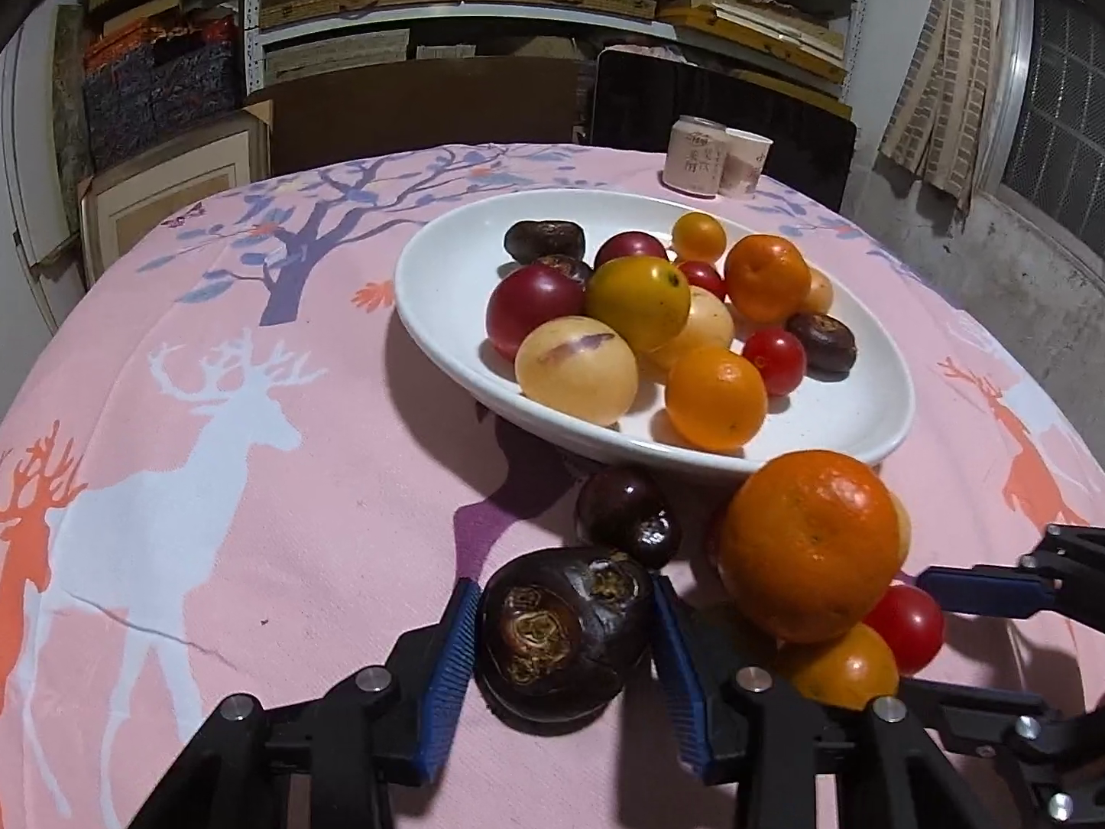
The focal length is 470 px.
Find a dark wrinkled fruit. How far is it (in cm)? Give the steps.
Location: (626, 514)
Edge pixels: (580, 492), (681, 534)
Size in the image = sqrt((681 - 580)**2 + (534 - 492)**2) = 109 px
True size ~ 3.1 cm
Distance from the camera = focal length * true size / size in the image = 470 * 3.1 / 109 = 13.4 cm
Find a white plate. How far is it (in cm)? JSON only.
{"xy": [447, 276], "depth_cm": 21.0}
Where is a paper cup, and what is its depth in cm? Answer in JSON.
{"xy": [749, 148], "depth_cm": 41.0}
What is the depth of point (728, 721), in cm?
6.9
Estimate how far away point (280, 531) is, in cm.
13.3
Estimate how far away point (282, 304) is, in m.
0.222
